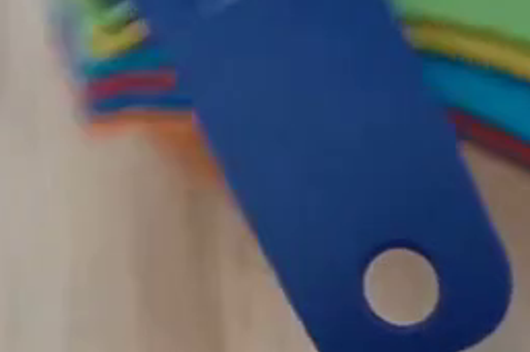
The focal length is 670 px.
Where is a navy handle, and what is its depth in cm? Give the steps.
Location: (320, 161)
Edges: (214, 155), (404, 35)
Span in the image = sqrt((404 - 214)**2 + (155 - 35)**2) = 225 px
Actual span ~ 3.0 cm
Depth = focal length * actual span / span in the image = 670 * 3.0 / 225 = 8.9 cm
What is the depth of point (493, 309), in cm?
9.2
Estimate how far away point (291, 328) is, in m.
0.163
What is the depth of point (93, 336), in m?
0.184
